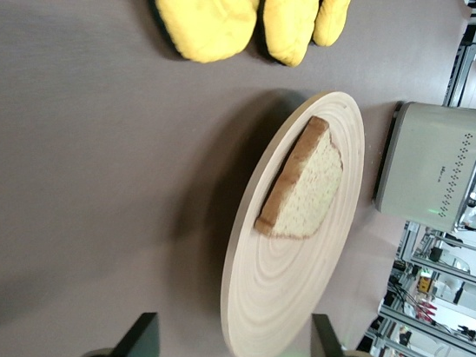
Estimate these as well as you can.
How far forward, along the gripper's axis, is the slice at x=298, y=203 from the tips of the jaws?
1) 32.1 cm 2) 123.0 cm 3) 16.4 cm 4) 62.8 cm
3
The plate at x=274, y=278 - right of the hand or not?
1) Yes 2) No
1
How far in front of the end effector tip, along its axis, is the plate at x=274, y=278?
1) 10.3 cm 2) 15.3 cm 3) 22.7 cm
3
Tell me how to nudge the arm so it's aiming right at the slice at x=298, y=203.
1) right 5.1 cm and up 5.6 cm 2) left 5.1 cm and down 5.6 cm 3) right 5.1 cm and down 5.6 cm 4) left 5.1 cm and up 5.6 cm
1
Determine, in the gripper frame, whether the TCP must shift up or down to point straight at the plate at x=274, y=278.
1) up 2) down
2
